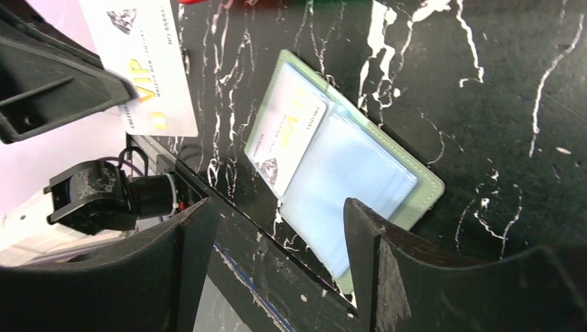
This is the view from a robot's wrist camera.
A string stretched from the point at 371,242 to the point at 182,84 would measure 143 millimeters.
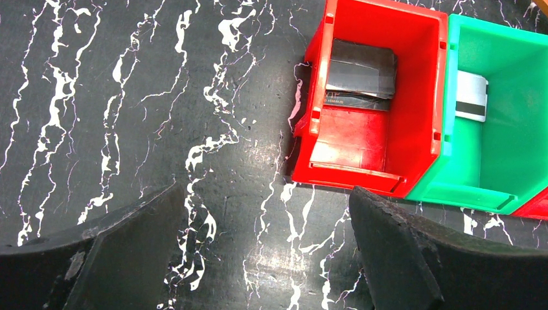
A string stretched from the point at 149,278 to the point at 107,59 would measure 278 millimeters.
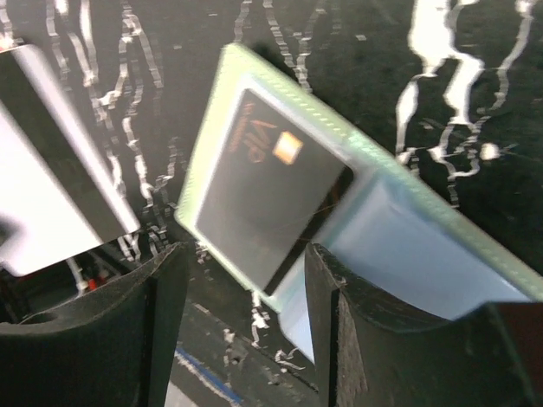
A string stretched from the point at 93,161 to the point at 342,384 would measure 112 millimeters.
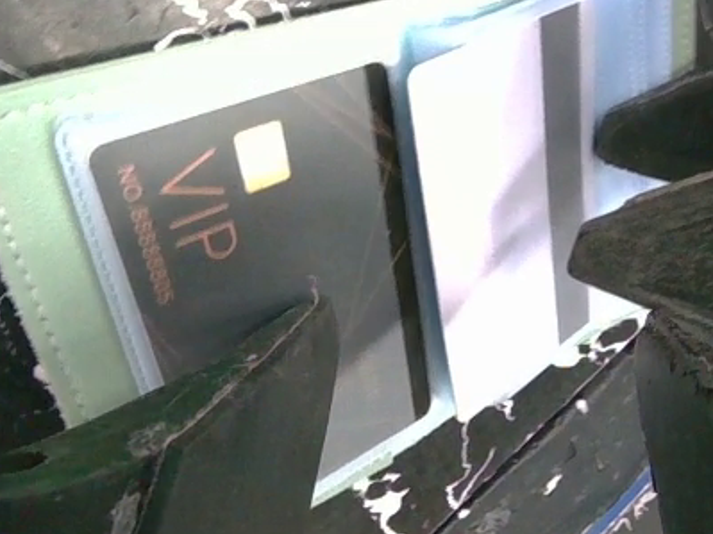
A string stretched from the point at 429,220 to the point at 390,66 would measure 32 millimeters.
